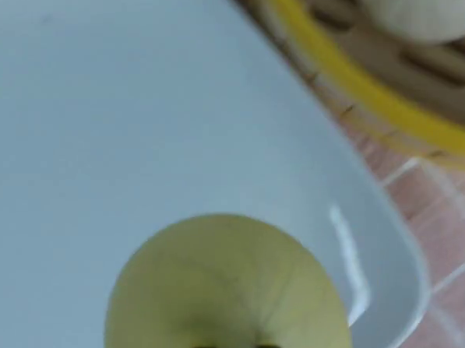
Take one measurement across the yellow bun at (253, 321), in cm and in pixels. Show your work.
Real size: about 4.3 cm
Edges: (105, 338), (345, 312)
Apparent size = sqrt((345 - 105)^2 + (338 - 312)^2) = 241 px
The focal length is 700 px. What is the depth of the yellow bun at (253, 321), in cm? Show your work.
Depth = focal length * real size / apparent size = 700 * 4.3 / 241 = 12.5 cm
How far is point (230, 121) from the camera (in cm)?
29.6
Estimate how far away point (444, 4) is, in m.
0.25
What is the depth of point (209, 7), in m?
0.29
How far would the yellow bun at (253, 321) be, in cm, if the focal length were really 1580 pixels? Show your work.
Depth = focal length * real size / apparent size = 1580 * 4.3 / 241 = 28.2 cm
